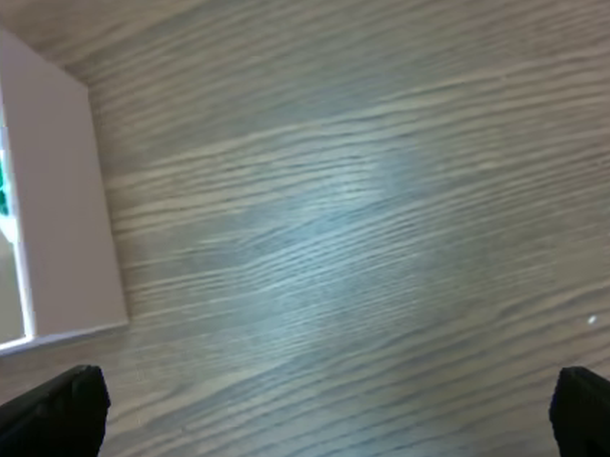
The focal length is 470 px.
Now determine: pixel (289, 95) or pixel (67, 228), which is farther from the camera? pixel (289, 95)
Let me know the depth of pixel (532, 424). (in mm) 302 mm or so.
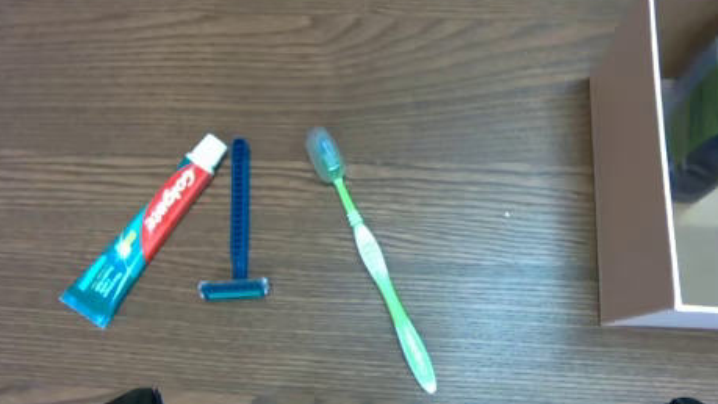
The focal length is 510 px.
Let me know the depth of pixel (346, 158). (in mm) 371 mm or so.
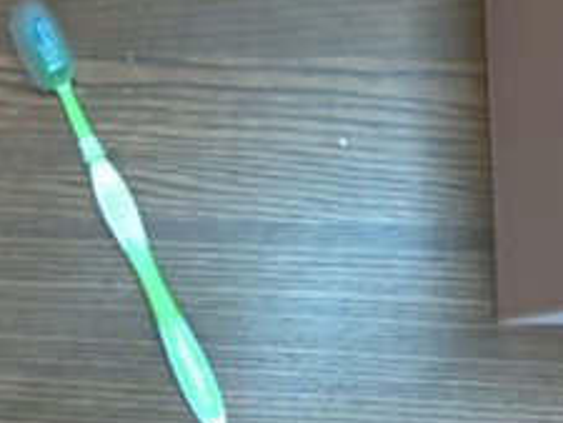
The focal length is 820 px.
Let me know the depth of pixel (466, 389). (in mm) 331 mm or so.
